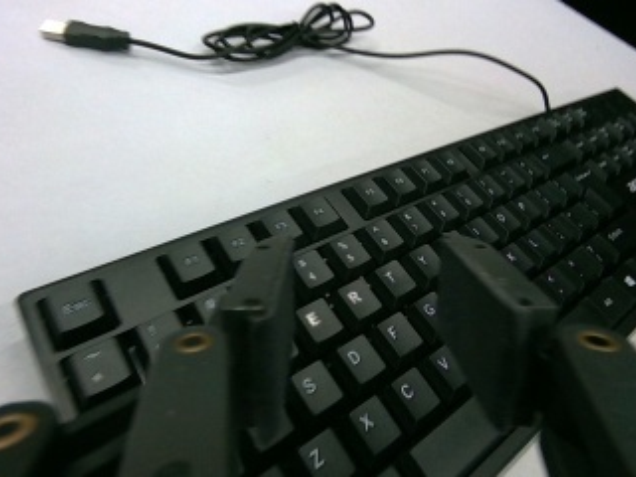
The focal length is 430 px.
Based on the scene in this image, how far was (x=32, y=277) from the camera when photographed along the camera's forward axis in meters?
0.161

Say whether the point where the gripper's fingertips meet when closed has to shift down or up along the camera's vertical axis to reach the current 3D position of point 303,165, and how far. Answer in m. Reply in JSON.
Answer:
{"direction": "up", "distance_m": 0.046}

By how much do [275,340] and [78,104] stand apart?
0.677 ft

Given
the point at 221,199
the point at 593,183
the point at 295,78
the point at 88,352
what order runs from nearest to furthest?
the point at 88,352 < the point at 221,199 < the point at 593,183 < the point at 295,78

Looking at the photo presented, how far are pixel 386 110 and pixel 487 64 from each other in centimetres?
13.9

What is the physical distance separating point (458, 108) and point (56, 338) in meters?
0.278

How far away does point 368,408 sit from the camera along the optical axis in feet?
0.450

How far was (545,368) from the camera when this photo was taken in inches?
2.66

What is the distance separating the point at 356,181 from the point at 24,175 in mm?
145

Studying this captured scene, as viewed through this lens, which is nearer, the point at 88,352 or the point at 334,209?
the point at 88,352

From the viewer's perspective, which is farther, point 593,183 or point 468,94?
point 468,94

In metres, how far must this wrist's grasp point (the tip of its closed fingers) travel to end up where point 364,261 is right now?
0.058

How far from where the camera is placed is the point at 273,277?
0.278 ft

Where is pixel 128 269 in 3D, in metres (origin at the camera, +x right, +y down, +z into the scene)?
(-0.065, 0.011, 0.149)

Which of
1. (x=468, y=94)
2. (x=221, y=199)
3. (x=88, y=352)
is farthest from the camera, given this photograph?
(x=468, y=94)

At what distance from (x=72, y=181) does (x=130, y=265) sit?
0.226ft

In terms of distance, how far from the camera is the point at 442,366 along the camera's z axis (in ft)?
0.498

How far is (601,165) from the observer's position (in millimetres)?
260

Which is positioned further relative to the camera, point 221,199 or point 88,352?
point 221,199

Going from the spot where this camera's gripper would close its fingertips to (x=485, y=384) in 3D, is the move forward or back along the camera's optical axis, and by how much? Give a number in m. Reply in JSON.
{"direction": "back", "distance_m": 0.034}

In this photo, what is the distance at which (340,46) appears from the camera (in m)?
0.307

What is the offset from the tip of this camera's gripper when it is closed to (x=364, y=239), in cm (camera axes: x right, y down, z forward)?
(0.7, -0.7, 6.9)

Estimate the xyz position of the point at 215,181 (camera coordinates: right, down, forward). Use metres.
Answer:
(-0.049, -0.027, 0.211)

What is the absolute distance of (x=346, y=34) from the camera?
0.321 metres

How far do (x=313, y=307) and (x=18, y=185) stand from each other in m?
0.136

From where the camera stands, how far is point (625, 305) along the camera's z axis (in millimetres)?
192

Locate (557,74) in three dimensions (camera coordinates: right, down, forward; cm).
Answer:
(21.6, -14.8, 38.0)
